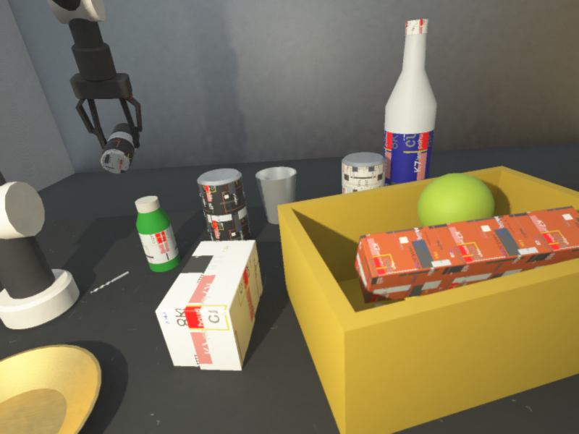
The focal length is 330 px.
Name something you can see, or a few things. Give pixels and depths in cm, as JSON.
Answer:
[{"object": "box", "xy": [463, 252], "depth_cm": 24.9}, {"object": "can", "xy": [224, 205], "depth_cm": 47.3}, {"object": "bottle", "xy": [156, 235], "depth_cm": 46.1}]

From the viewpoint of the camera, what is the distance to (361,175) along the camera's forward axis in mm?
482

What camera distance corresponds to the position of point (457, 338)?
22.5 cm

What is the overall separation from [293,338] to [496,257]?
0.209 m

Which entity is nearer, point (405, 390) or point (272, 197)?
point (405, 390)

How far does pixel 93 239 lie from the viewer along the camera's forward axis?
602 millimetres

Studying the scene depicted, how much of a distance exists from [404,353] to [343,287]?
0.642ft

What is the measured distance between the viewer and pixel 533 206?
0.378m

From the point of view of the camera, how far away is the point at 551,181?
218.3 cm

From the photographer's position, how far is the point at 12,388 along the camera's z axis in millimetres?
314

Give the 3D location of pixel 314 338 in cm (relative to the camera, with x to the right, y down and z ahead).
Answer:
(2.3, 10.9, 29.4)

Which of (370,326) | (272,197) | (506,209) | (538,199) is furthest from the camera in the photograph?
(272,197)

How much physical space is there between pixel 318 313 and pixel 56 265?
0.482 m

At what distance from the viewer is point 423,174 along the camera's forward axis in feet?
1.733

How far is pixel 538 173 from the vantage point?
2314 millimetres

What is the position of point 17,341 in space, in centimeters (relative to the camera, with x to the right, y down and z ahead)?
(-31.7, 14.6, 38.0)

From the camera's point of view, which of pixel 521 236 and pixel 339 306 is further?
pixel 521 236

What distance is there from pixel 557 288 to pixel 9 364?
1.591 feet
